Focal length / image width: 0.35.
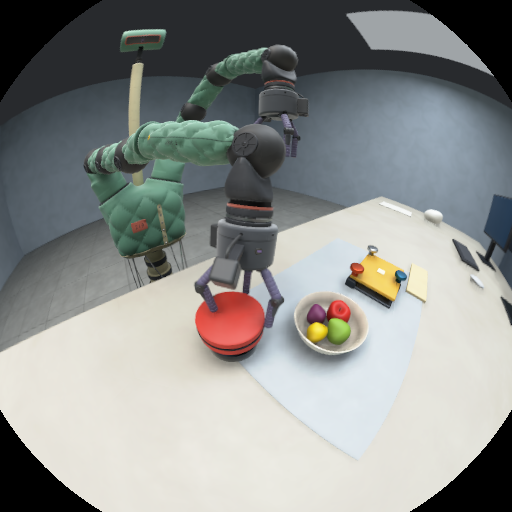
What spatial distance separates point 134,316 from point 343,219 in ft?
3.330

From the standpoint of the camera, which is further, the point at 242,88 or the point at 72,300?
the point at 242,88

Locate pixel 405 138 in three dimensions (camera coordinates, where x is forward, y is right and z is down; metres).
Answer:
(2.281, 3.174, -2.495)

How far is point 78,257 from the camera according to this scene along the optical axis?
6.262 feet

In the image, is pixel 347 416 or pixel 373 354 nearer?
pixel 347 416

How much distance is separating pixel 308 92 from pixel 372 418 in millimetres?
5915

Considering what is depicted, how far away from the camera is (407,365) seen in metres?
0.219

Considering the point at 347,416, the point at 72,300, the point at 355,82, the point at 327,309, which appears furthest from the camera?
the point at 355,82

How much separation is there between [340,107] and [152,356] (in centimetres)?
527.8

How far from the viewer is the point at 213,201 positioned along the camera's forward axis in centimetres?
409.6

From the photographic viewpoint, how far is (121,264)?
1815mm

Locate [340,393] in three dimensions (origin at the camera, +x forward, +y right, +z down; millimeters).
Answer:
(208, 136, 222)

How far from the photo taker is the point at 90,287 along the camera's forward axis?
1407mm

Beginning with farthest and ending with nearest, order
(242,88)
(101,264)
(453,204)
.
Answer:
(242,88)
(453,204)
(101,264)

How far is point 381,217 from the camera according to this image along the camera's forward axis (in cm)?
102.1

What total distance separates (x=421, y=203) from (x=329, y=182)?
245.0cm

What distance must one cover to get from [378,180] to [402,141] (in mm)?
1150

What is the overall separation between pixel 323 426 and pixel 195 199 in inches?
189.35

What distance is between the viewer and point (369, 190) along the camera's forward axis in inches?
137.40

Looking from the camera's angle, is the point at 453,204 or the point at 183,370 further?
the point at 453,204

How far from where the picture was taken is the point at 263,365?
265 millimetres

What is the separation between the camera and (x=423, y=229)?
921 millimetres

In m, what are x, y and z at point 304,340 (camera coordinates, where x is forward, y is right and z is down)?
(0.276, 0.083, 0.144)
